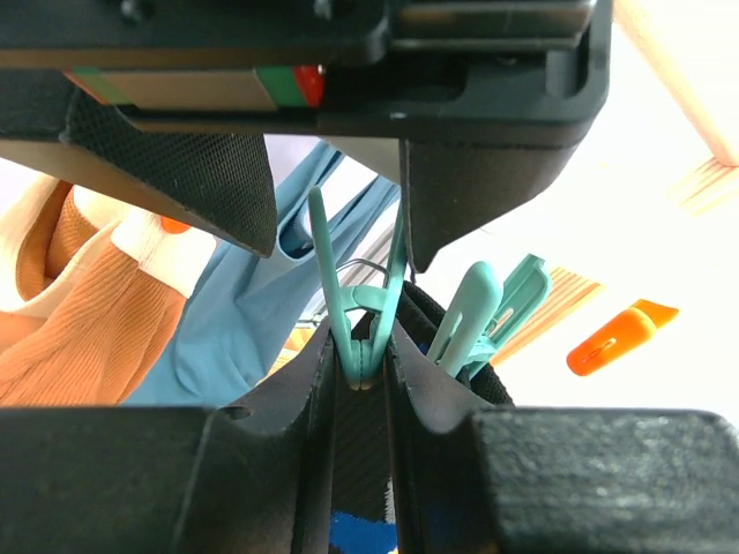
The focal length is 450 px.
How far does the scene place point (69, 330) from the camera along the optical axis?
0.621 feet

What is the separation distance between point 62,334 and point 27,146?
15.7cm

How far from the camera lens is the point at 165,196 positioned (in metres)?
0.080

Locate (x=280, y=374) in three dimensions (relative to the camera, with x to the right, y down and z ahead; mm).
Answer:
(-19, 22, 98)

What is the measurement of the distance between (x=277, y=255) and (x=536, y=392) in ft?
1.257

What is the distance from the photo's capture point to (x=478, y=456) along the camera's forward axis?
3.5 centimetres

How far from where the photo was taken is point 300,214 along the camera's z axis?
1.427 feet

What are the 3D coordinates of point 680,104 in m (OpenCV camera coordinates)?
(0.235, -0.127, 0.328)

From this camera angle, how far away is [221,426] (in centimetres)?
3.5

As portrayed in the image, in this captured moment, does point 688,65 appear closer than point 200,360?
Yes

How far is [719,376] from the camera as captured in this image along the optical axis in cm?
45.8

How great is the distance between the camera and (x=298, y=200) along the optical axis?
42.6 cm

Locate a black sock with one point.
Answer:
(364, 462)

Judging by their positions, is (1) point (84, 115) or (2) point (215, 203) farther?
(2) point (215, 203)

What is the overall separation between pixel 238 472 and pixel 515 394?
0.627m

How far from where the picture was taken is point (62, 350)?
0.193m

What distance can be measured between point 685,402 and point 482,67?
0.568 meters
